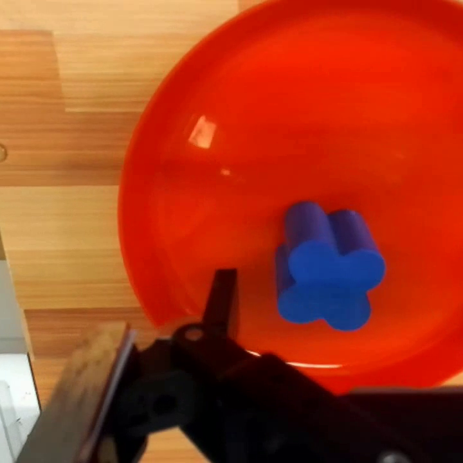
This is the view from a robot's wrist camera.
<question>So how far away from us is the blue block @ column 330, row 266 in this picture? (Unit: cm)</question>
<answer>19.5 centimetres</answer>
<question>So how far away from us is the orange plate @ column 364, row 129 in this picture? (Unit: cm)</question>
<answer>21.0 centimetres</answer>
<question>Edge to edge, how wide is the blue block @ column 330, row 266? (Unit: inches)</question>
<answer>1.9 inches</answer>
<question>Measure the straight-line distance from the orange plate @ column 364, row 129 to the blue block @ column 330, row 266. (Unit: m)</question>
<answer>0.064 metres</answer>
